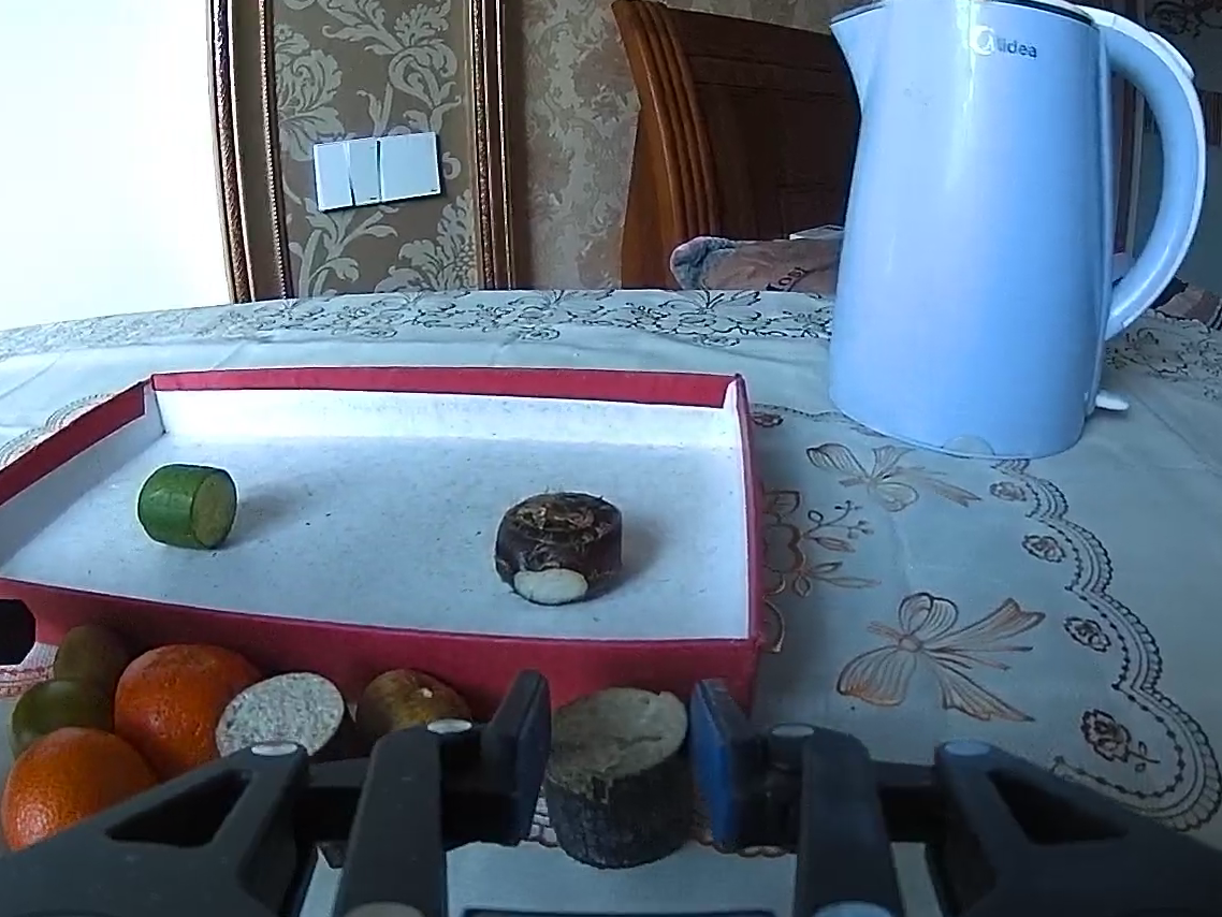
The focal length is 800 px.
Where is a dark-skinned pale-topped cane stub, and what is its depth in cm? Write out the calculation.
Position in the image: (562, 543)
Opposite edges: (495, 548), (621, 548)
Size in pixels = 621 - 495 = 126 px
Physical size ~ 4.0 cm
Depth = focal length * physical size / size in pixels = 800 * 4.0 / 126 = 25.4 cm
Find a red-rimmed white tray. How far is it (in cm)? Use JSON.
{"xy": [376, 481], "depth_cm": 34.0}
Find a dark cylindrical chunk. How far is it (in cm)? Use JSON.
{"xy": [621, 796], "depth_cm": 13.3}
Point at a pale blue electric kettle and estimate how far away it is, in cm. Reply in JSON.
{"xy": [978, 302], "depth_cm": 34.6}
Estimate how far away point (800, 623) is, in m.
0.25
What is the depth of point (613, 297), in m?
0.63
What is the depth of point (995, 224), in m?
0.33
